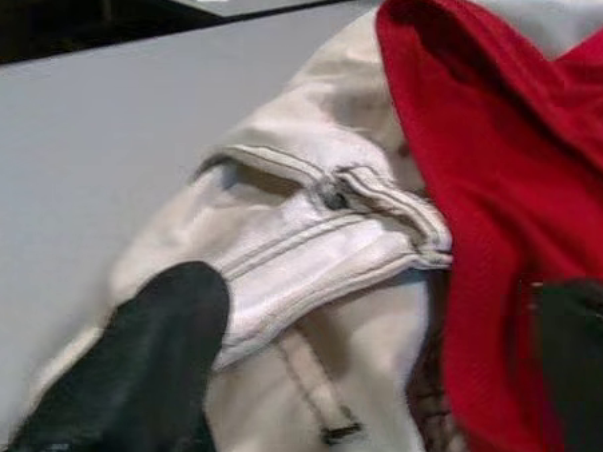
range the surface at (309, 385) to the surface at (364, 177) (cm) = 6.8
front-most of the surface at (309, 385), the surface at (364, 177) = surface at (309, 385)
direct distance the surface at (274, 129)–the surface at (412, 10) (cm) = 7.3
